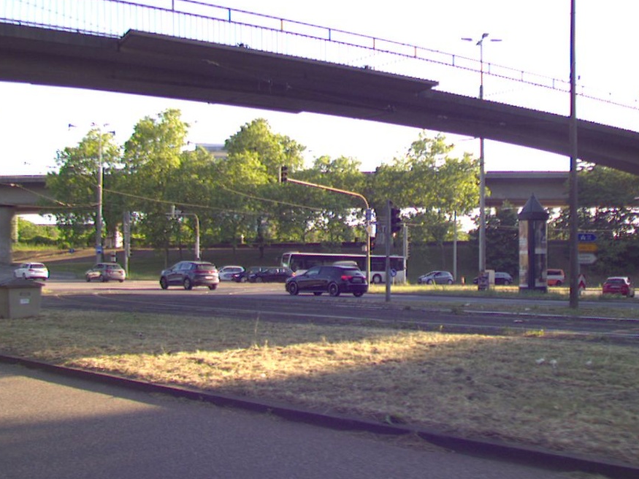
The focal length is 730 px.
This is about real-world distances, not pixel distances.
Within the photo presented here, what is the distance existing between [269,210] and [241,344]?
67922 millimetres

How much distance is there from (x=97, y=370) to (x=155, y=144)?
74.1 metres

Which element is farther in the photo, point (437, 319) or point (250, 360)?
point (437, 319)

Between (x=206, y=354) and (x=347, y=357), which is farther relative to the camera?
(x=206, y=354)

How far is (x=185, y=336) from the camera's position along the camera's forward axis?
14123 mm

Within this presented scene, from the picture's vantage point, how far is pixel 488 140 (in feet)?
83.5

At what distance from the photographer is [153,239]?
8056 cm

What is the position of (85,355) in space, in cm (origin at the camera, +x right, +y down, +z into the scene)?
(-345, 167, 1104)

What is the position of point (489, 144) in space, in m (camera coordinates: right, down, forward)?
(6.24, -3.34, 26.28)

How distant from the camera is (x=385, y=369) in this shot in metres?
9.38

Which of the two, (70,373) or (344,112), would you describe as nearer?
(70,373)

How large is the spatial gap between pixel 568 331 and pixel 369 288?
1743 centimetres

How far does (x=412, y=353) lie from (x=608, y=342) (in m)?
3.82

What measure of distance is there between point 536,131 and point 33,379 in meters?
20.3

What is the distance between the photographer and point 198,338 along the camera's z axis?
13.9 meters

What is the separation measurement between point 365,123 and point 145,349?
1329 cm

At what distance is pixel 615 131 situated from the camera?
26.5 metres

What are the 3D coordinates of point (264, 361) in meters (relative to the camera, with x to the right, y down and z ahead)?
(-0.72, 1.59, 9.84)

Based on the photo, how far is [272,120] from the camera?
25.0 m

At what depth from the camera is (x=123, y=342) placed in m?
13.6

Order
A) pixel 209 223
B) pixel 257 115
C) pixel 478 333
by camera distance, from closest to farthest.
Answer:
pixel 478 333 → pixel 257 115 → pixel 209 223

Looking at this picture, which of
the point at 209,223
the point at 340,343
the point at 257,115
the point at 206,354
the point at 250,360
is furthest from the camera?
the point at 209,223

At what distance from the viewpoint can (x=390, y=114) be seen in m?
23.0
